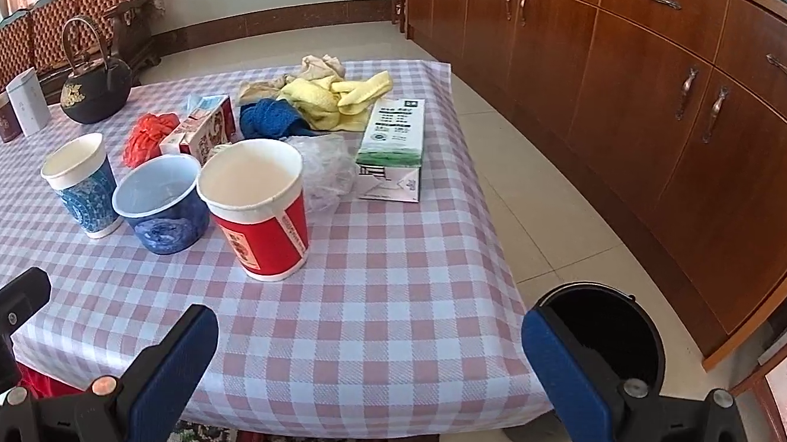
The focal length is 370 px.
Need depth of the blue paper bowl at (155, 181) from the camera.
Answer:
29.6 centimeters
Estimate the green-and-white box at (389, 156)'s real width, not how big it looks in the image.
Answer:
5.2 centimeters
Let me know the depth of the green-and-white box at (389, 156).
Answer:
28.9 centimeters
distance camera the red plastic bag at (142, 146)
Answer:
33.8 centimeters
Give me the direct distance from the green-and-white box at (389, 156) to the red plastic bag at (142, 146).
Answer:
26.8 centimeters
